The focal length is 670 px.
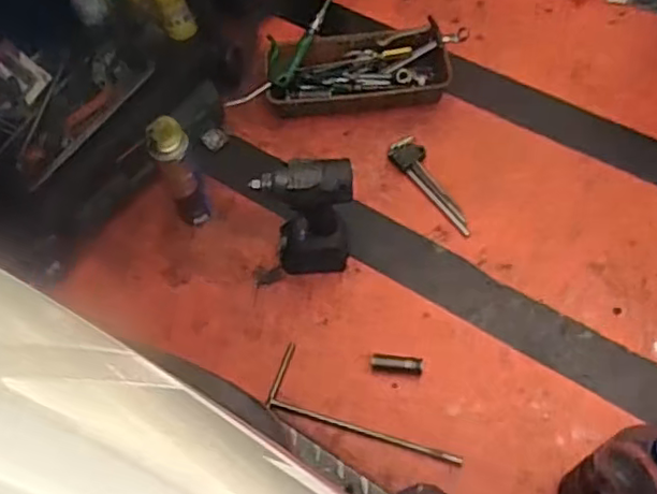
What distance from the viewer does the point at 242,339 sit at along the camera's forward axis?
108.0 centimetres

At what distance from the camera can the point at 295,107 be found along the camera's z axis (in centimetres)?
131.3

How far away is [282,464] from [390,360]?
0.80 m

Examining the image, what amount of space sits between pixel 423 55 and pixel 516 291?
50.9cm

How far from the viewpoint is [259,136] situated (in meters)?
1.30

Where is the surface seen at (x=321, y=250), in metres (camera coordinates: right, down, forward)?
(-0.011, 0.006, 1.089)

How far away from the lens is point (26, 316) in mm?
249

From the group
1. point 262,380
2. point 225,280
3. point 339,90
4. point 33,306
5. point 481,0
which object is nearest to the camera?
point 33,306

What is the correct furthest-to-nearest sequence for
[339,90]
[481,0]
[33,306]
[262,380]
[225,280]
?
1. [481,0]
2. [339,90]
3. [225,280]
4. [262,380]
5. [33,306]

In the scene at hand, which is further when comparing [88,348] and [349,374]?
[349,374]

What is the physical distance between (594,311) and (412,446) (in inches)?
14.73

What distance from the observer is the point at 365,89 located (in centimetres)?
131.9

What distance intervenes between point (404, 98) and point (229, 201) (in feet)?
1.30

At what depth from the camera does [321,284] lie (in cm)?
113.7

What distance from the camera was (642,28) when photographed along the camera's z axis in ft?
4.61

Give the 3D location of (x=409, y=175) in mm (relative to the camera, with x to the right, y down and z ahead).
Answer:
(149, -131, 1231)

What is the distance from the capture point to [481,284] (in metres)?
1.13

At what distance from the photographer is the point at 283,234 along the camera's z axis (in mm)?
1116

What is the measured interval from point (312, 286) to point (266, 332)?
0.11m

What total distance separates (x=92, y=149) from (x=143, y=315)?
29.5 cm

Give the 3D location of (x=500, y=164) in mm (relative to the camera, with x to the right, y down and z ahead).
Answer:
(313, -149, 1218)

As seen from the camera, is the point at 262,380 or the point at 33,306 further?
the point at 262,380

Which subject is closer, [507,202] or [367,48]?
[507,202]
